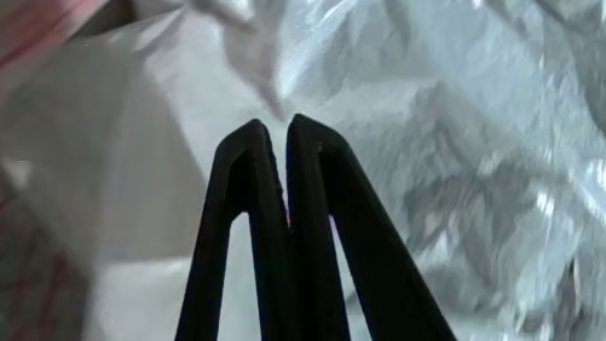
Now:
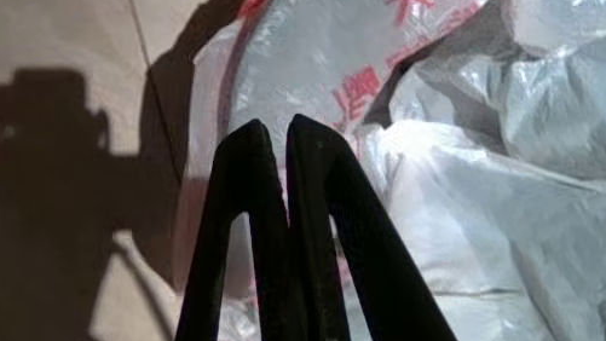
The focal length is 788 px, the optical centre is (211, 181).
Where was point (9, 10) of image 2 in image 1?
out of view
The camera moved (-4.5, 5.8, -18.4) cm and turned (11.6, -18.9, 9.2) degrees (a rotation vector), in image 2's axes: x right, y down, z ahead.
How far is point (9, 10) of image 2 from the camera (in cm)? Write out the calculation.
Same point in image 1: out of view, so can't triangulate
Depth: about 65.0 cm
